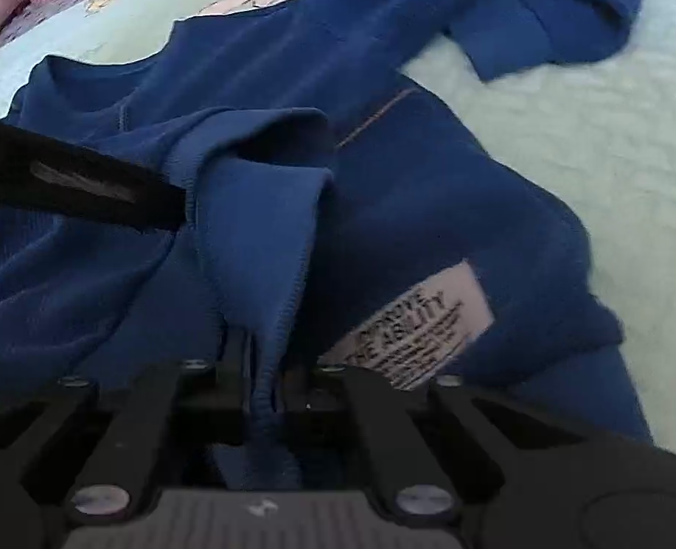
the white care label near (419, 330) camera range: 14 cm.
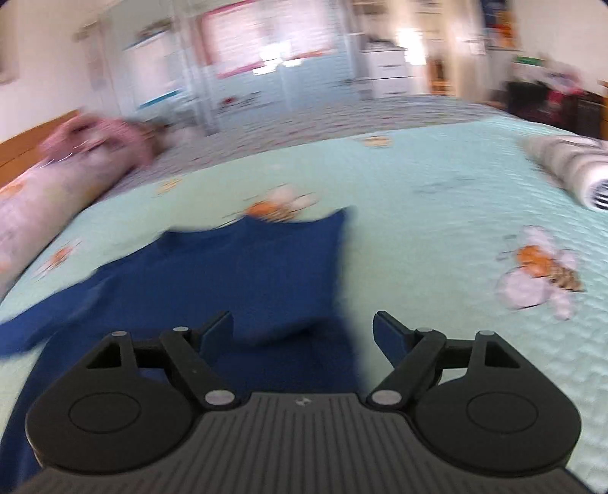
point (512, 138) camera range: 51 cm.
